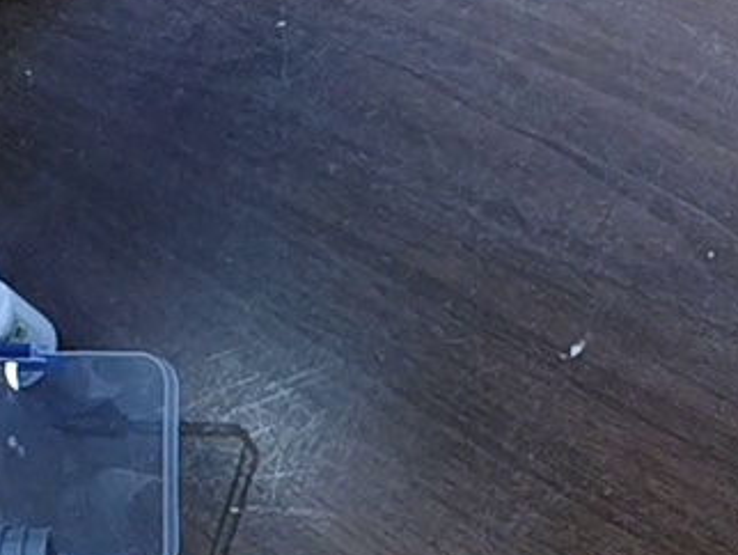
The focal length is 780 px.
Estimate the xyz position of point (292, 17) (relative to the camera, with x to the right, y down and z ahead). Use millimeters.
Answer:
(-36, -116, 335)

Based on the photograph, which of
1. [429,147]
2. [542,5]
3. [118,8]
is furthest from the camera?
[118,8]

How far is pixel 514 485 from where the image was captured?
8.23 inches

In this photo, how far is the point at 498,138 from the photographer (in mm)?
271

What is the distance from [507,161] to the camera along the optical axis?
0.265 m

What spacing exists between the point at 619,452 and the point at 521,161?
10.8 centimetres

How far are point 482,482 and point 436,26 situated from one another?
0.615ft

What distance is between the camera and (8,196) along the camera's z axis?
32.8 centimetres

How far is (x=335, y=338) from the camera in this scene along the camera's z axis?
247 mm

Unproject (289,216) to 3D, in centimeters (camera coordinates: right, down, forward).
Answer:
(-2.8, -2.2, 27.7)

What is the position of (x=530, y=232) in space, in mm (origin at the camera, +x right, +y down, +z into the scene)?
(52, -15, 248)

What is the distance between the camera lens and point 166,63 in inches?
13.47

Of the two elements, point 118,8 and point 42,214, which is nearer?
point 42,214

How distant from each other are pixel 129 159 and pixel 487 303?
167mm

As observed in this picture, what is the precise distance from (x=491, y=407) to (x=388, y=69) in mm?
147

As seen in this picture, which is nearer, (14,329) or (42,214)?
(14,329)

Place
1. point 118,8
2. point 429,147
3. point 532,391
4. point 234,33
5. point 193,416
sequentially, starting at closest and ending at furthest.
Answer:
point 532,391 → point 193,416 → point 429,147 → point 234,33 → point 118,8

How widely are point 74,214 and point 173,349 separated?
0.290 ft

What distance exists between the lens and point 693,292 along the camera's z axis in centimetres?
22.2

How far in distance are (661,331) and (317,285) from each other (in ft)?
0.367

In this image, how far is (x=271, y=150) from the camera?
29.6 cm

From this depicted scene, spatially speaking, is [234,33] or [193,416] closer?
[193,416]

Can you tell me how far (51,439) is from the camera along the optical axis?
10.11 inches
